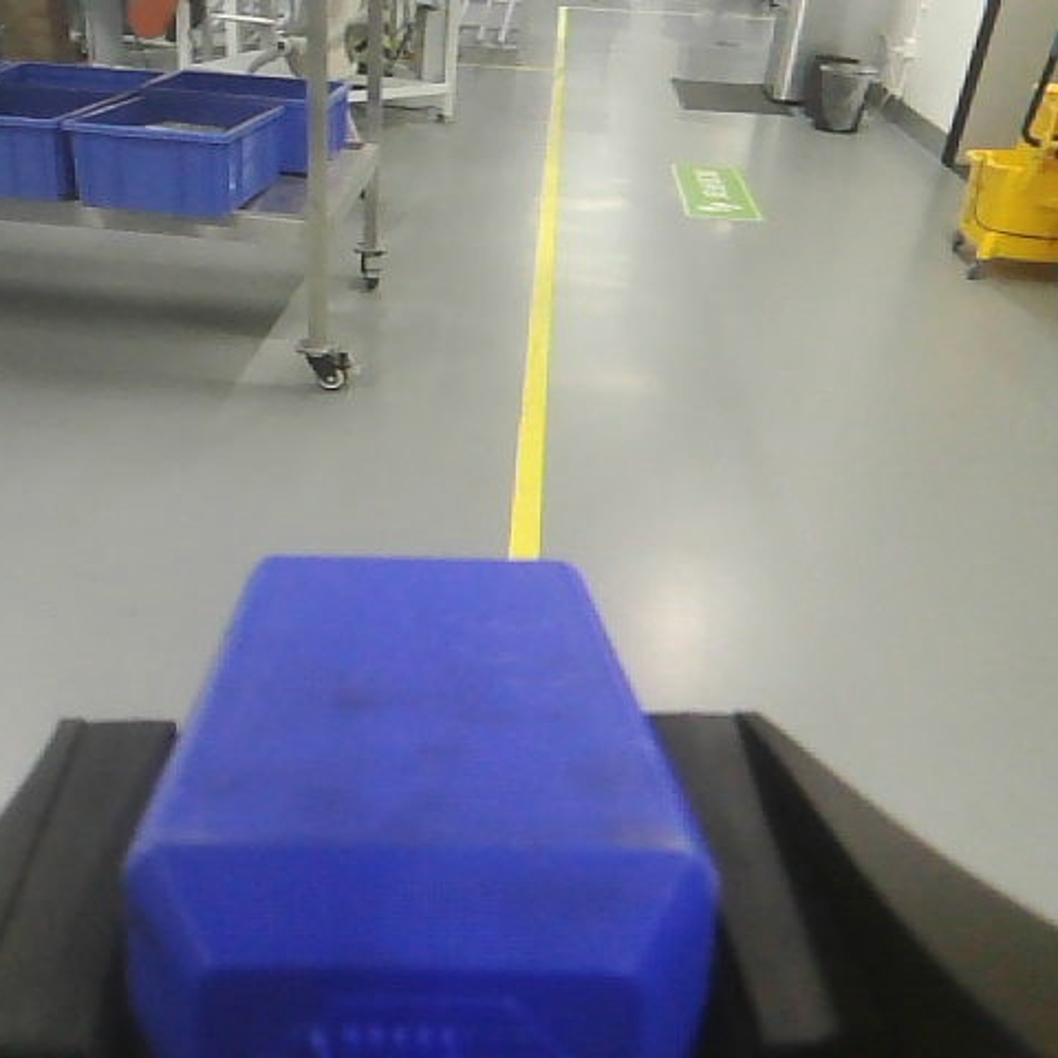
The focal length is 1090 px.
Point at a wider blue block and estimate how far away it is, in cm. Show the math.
Position in the image: (417, 838)
Endpoints: (148, 808), (686, 808)
Apparent size = 686 − 148 = 538 px
Real size ≈ 3.9 cm
Depth = focal length × real size / apparent size = 1090 × 3.9 / 538 = 7.9 cm
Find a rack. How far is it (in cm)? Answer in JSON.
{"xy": [300, 210], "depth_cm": 240.1}
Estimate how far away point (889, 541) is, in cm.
204.0
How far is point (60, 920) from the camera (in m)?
0.080
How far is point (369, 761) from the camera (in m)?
0.085
